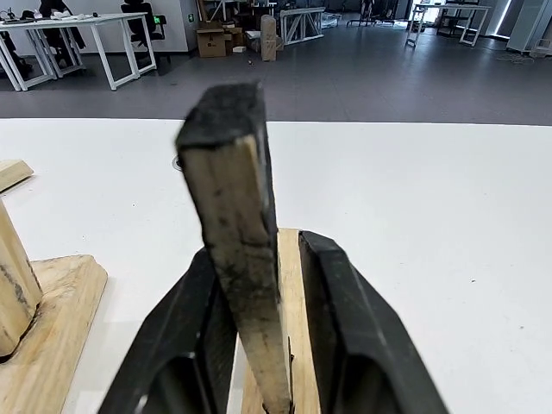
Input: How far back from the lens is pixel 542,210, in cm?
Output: 24.3
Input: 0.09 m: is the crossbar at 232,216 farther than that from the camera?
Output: no
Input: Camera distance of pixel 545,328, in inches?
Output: 6.3
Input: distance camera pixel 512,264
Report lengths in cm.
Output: 19.8
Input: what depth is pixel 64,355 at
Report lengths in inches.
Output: 5.4
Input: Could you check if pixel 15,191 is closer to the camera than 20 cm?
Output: no
